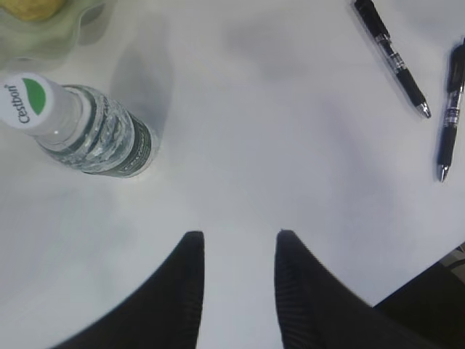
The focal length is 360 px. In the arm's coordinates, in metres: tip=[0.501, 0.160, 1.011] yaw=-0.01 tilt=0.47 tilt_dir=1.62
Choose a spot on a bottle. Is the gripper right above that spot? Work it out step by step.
Bottle: at (83, 127)
Going straight down, the gripper lands at: (242, 217)
Gap right in the image ≈ -0.103 m
Gap up in the image ≈ 0.063 m
Image right, in the arm's axes = (cos(yaw), sin(yaw)) = (cos(-0.01), sin(-0.01)) = (1.000, -0.010)
Image up, in the arm's axes = (-sin(yaw), cos(yaw)) = (0.010, 1.000)
Move = gap right × image right + gap up × image up = -0.103 × (1.000, -0.010) + 0.063 × (0.010, 1.000) = (-0.102, 0.064) m
New position = tip + move = (0.501, 0.160) + (-0.102, 0.064) = (0.399, 0.224) m
Distance to move = √((-0.102)² + 0.064²) = 0.120 m
Lined up (within 0.02 m)? 0.120 ≥ 0.02, so no
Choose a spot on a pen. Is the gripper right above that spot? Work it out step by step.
Pen: at (368, 19)
Going straight down, the gripper lands at: (242, 217)
Gap right in the image ≈ 0.126 m
Gap up in the image ≈ 0.202 m
Image right, in the arm's axes = (cos(yaw), sin(yaw)) = (cos(-0.01), sin(-0.01)) = (1.000, -0.010)
Image up, in the arm's axes = (-sin(yaw), cos(yaw)) = (0.010, 1.000)
Move = gap right × image right + gap up × image up = 0.126 × (1.000, -0.010) + 0.202 × (0.010, 1.000) = (0.128, 0.201) m
New position = tip + move = (0.501, 0.160) + (0.128, 0.201) = (0.629, 0.361) m
Distance to move = √(0.128² + 0.201²) = 0.238 m
Lined up (within 0.02 m)? 0.238 ≥ 0.02, so no
